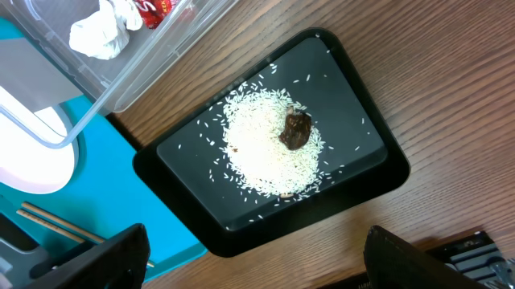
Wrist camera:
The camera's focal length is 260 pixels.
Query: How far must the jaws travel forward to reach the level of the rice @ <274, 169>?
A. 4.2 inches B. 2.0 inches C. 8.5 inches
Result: C
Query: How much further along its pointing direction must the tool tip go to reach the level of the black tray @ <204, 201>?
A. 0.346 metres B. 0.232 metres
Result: B
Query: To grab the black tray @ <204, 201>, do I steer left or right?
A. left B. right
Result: A
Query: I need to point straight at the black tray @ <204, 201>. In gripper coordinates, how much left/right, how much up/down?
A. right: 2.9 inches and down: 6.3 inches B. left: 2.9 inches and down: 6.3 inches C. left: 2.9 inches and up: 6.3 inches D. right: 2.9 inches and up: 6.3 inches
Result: B
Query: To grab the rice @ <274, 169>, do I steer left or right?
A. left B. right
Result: B
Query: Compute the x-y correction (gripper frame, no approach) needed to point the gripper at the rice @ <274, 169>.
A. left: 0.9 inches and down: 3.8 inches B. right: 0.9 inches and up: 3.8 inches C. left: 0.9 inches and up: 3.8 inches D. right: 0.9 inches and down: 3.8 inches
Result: D
